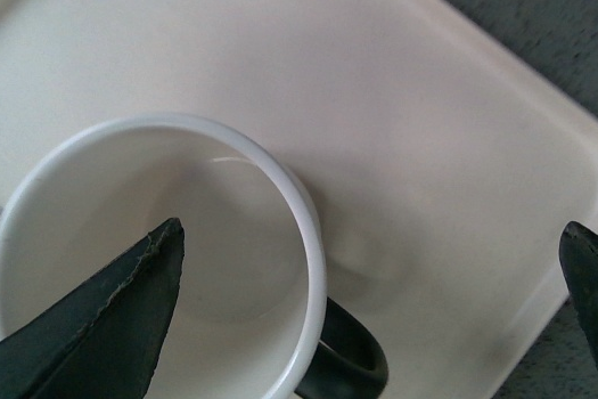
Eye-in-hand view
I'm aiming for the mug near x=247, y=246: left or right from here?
Left.
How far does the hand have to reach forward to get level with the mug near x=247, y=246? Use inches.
3.2in.
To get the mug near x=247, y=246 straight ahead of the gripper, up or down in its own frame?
Down.
